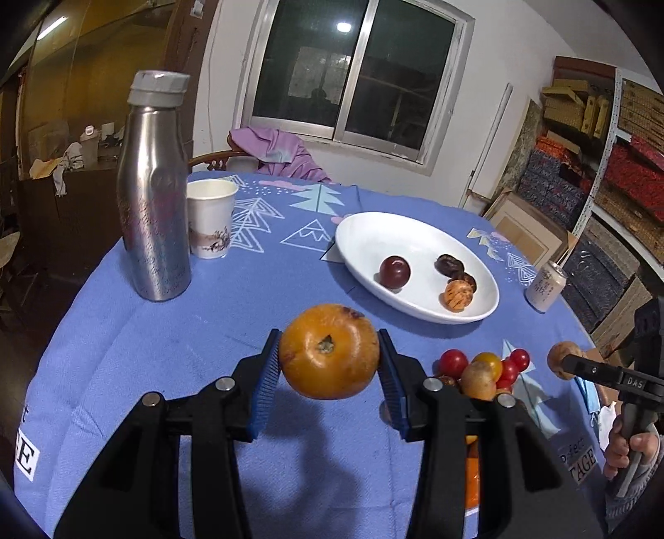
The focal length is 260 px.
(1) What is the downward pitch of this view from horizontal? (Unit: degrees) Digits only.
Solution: 36
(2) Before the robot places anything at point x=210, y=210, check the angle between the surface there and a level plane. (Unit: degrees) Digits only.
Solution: 85
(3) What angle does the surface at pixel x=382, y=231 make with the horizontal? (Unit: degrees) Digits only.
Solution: 28
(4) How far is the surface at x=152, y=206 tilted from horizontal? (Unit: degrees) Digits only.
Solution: 90
